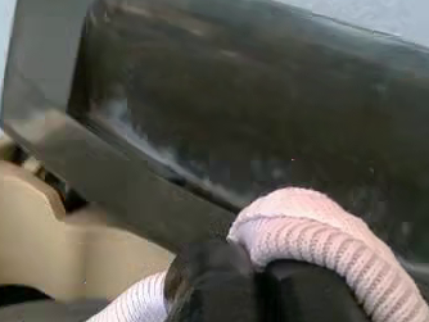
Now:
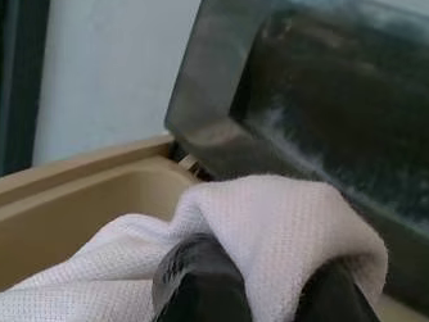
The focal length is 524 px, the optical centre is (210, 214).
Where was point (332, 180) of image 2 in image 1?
[186, 173]
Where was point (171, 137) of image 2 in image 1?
[9, 138]
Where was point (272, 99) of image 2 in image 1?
[114, 90]
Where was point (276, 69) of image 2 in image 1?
[114, 57]
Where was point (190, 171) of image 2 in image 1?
[36, 175]
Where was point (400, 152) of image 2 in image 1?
[251, 140]
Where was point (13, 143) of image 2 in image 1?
out of view
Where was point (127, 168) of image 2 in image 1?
out of view
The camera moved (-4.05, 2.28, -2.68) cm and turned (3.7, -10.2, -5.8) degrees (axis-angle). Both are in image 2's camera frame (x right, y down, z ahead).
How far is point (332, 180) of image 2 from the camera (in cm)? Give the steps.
Same point in image 1: (186, 173)
Lens distortion: small
Without the rotation = (186, 173) rotated by (-3.7, 10.2, 5.8) degrees = (282, 209)
Shift in x = 282 - 332 = -50 px
Pixels from centre = 282 - 210 = 72 px
Depth = (focal length × move right - pixels from centre × move ahead) / shift = (524 × (-4.05) - 72 × (-2.68)) / (-50) = (-2122.2 - (-192.96)) / (-50) = -1929.24 / (-50) = 38.6 cm
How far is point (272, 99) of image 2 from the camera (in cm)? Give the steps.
Same point in image 1: (114, 90)
Lens distortion: small
Without the rotation = (114, 90) rotated by (-3.7, 10.2, 5.8) degrees = (220, 123)
Shift in x = 220 - 272 = -52 px
Pixels from centre = 220 - 210 = 10 px
Depth = (focal length × move right - pixels from centre × move ahead) / shift = (524 × (-4.05) - 10 × (-2.68)) / (-52) = (-2122.2 - (-26.8)) / (-52) = -2095.4 / (-52) = 40.3 cm
